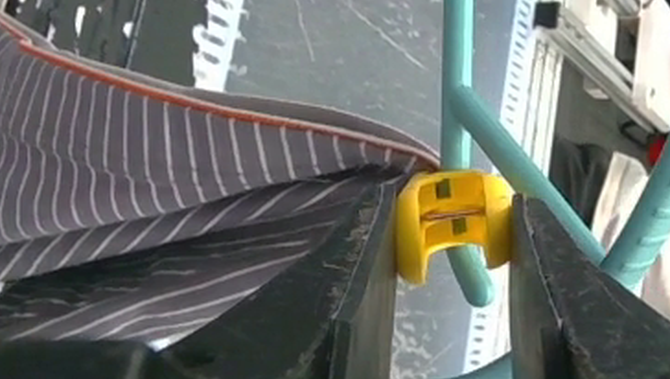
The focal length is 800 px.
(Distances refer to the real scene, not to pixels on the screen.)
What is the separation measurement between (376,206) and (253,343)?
5.4cm

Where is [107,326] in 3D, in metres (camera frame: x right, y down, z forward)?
(-0.077, 0.047, 0.298)

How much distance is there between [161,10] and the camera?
16.95 inches

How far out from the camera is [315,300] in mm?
93

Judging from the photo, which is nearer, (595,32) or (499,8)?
(499,8)

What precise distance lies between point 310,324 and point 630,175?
111.7cm

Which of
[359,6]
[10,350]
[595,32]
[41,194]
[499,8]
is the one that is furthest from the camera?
[595,32]

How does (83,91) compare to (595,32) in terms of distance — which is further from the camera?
(595,32)

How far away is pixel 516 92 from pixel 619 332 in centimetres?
70.5

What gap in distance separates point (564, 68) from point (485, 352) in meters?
0.341

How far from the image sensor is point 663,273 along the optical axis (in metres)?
1.026

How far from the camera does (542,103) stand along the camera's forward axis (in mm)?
808

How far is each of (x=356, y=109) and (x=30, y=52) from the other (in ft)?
0.950

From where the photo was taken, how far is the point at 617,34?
0.977 metres

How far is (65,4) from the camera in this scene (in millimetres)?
393

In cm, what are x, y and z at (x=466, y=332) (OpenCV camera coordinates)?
(11.9, 12.6, 71.3)

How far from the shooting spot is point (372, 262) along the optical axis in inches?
4.31

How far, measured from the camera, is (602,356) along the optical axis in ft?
0.236

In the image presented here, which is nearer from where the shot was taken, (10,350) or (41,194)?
(10,350)

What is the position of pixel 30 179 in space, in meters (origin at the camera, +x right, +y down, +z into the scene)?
(-0.102, -0.004, 0.289)

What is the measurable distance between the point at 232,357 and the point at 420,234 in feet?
0.218

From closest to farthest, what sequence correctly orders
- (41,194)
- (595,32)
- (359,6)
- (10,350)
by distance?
(10,350), (41,194), (359,6), (595,32)

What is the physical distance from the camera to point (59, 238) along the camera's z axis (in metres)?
0.293
